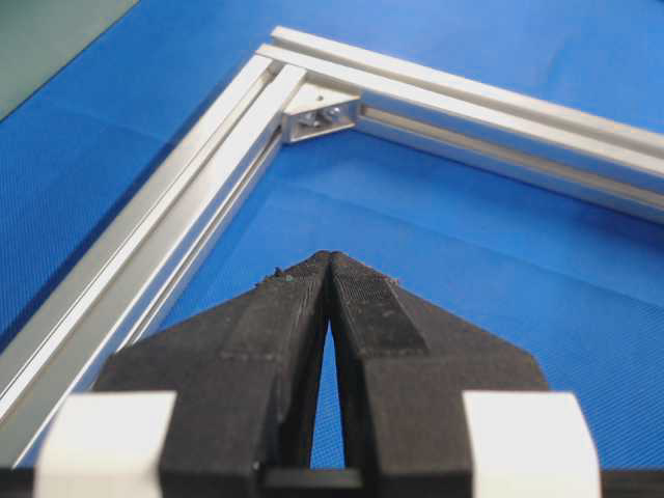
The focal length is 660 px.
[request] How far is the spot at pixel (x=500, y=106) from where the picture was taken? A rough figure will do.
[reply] 294 mm
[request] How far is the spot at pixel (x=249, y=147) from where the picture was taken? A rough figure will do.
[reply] 282 mm
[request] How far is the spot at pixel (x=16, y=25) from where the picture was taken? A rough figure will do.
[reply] 354 mm
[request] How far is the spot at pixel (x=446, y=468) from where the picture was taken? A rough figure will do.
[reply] 63 mm
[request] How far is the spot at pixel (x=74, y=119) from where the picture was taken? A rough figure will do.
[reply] 329 mm
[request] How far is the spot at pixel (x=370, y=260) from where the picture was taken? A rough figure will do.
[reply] 276 mm
